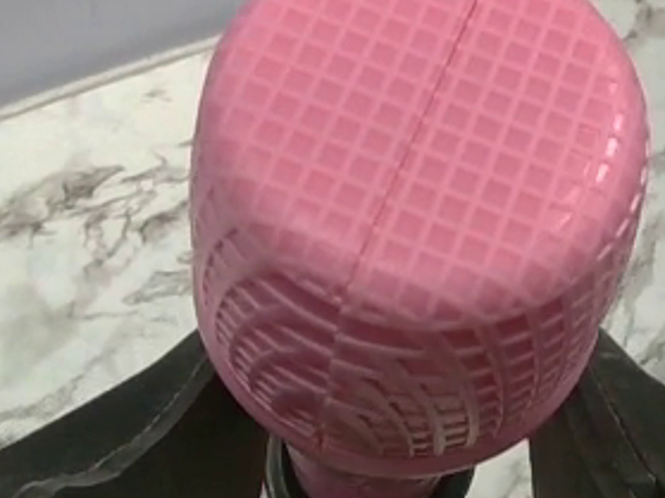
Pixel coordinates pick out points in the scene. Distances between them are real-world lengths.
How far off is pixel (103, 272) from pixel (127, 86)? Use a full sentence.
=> In the real scene, pixel (127, 86) and pixel (103, 272) are separated by 151 millimetres, point to point.
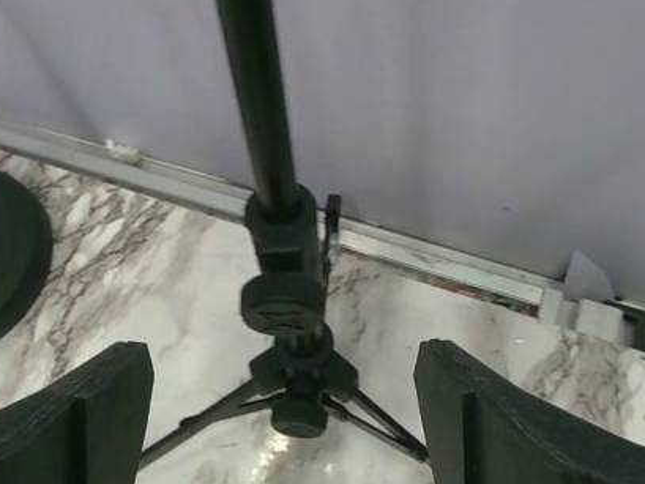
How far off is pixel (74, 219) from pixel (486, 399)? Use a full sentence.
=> In the real scene, pixel (486, 399) and pixel (74, 219) are separated by 284 millimetres, point to point.
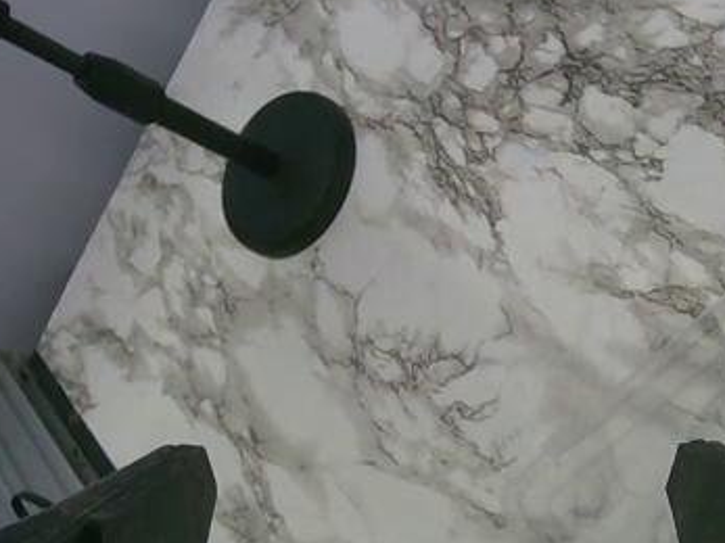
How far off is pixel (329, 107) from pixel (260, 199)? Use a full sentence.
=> In the real scene, pixel (260, 199) and pixel (329, 107) are separated by 73 millimetres, point to point.
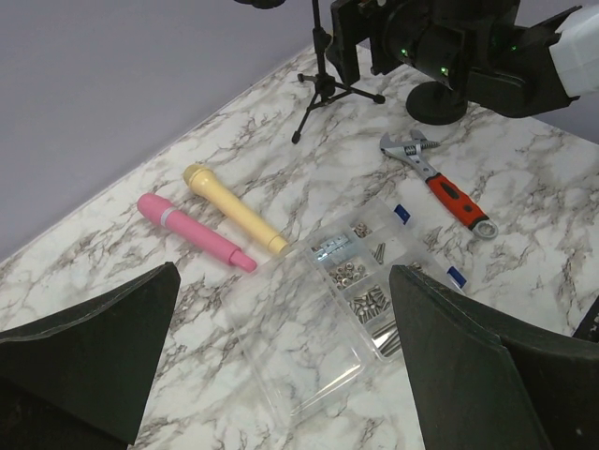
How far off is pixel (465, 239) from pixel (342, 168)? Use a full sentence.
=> In the real scene, pixel (342, 168) and pixel (465, 239) are separated by 231 millimetres, point to point.
